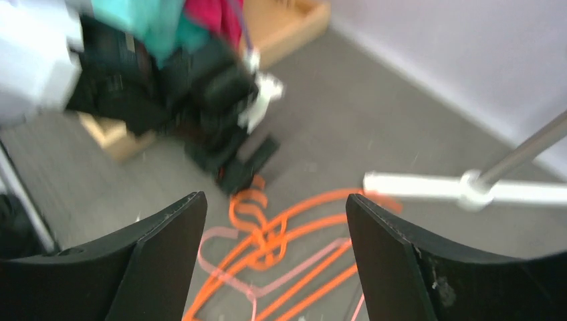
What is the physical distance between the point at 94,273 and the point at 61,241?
0.46 meters

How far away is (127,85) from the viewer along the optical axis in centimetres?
22.4

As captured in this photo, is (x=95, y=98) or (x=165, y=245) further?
(x=95, y=98)

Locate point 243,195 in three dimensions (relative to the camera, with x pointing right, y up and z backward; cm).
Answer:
(-5.9, -5.1, -47.0)

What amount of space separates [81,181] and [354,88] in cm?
53.4

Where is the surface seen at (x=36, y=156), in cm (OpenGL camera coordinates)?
(-41.9, 1.4, -49.2)

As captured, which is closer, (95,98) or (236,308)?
(95,98)

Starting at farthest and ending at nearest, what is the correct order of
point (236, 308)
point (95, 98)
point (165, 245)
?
point (236, 308), point (95, 98), point (165, 245)

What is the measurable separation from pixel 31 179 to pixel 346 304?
53.0 centimetres

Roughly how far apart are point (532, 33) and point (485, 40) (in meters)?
0.06

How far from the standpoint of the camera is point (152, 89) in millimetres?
240

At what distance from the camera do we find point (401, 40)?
62.2 cm

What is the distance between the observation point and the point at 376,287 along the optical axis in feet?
0.34

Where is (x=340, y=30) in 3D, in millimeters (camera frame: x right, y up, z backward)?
(149, 328, -706)

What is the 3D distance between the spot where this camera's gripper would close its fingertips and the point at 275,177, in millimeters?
342

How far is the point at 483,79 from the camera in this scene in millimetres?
546

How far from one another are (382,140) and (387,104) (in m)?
0.10

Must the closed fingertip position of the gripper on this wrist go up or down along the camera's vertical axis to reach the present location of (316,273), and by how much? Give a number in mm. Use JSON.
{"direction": "down", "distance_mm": 137}

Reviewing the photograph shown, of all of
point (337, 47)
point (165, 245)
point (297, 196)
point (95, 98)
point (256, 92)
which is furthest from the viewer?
point (337, 47)

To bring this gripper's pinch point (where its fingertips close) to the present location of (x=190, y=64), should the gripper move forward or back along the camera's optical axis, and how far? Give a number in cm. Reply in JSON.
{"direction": "forward", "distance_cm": 11.7}

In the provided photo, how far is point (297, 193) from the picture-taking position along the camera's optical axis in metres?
0.48

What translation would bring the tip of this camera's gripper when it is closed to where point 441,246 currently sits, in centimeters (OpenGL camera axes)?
(4.7, -0.4, 7.1)

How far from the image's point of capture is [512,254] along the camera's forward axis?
0.44m

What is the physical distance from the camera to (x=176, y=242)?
0.11m

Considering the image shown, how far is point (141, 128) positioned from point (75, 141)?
0.34 m

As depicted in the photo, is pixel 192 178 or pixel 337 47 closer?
pixel 192 178

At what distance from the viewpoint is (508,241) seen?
0.45 meters
